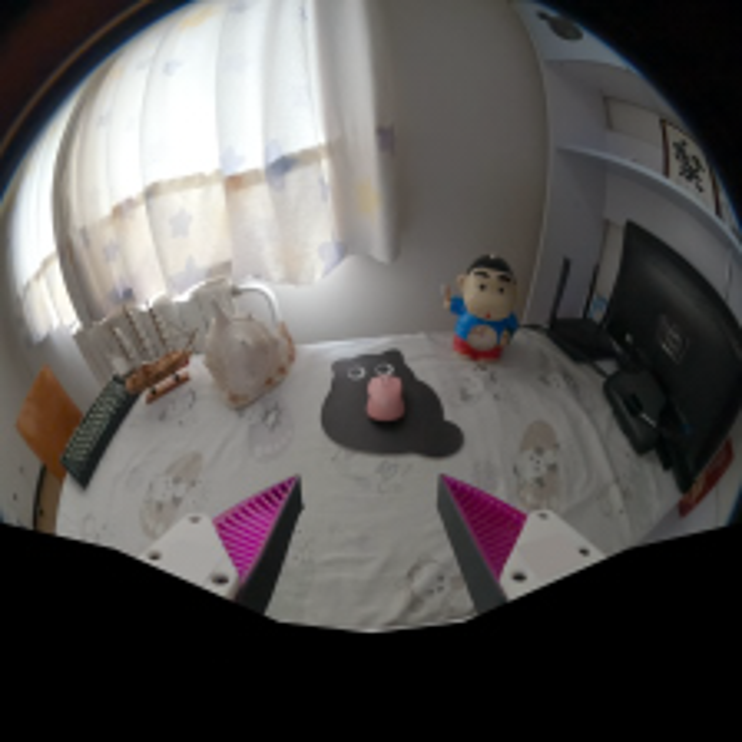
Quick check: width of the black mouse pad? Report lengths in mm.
210 millimetres
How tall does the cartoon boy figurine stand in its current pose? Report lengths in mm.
213 millimetres
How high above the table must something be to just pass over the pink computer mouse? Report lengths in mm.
32 millimetres
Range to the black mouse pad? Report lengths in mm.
483 millimetres
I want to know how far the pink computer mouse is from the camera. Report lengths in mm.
498 millimetres
